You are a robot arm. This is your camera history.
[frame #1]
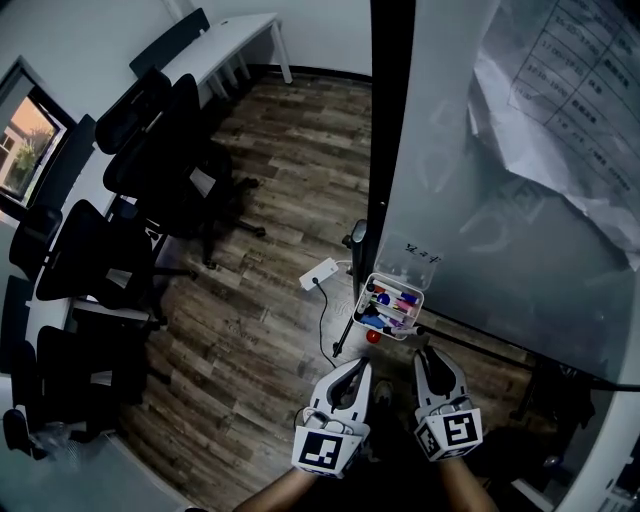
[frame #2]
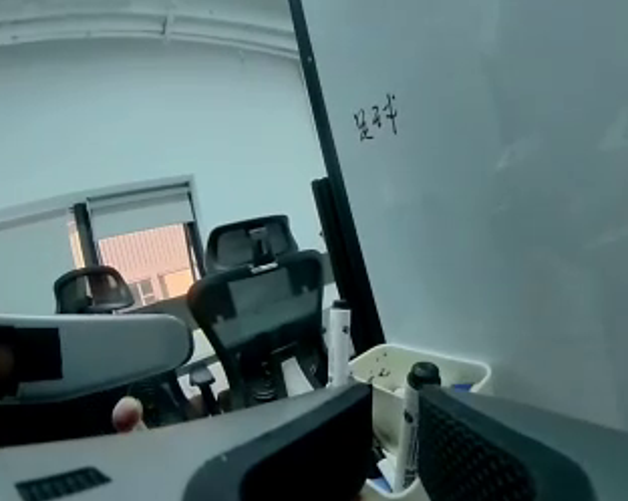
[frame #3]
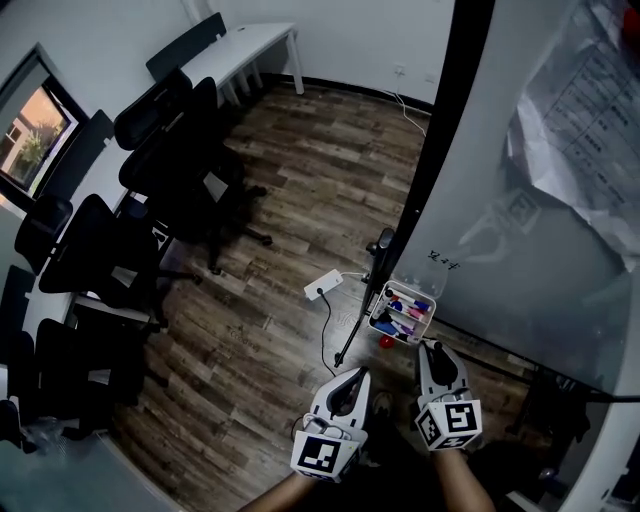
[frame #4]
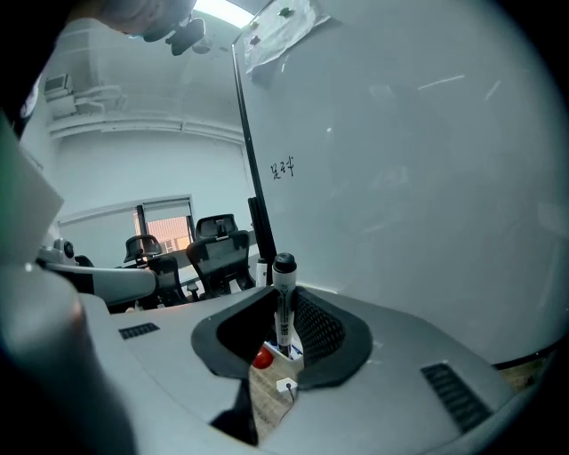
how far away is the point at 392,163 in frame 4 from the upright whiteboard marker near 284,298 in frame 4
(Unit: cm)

It's about 15.3 cm.

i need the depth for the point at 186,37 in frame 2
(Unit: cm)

Maybe 195.8 cm.

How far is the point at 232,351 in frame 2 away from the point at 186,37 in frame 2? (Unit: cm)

The distance is about 219.2 cm.

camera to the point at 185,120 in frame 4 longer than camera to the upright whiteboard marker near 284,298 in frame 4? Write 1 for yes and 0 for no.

1

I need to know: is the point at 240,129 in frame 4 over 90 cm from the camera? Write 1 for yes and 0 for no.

1

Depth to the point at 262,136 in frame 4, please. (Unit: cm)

Somewhere near 20.9 cm.

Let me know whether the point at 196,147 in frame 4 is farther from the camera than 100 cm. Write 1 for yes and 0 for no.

1

